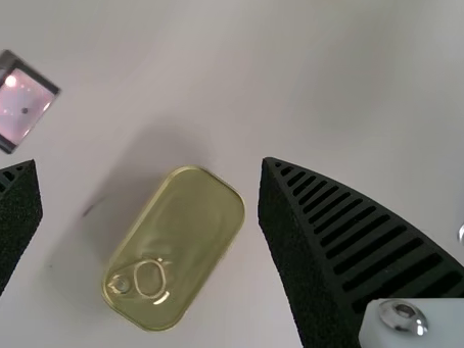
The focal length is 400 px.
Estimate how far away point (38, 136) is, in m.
0.285
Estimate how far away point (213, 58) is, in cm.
30.0
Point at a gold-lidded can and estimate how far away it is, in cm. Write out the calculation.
Location: (200, 224)
Edge pixels: (126, 317), (219, 178)
Size in the image = sqrt((219 - 126)^2 + (317 - 178)^2) = 167 px
Physical size ≈ 10.6 cm
Depth = focal length * physical size / size in the image = 400 * 10.6 / 167 = 25.4 cm
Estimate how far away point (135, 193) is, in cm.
28.8
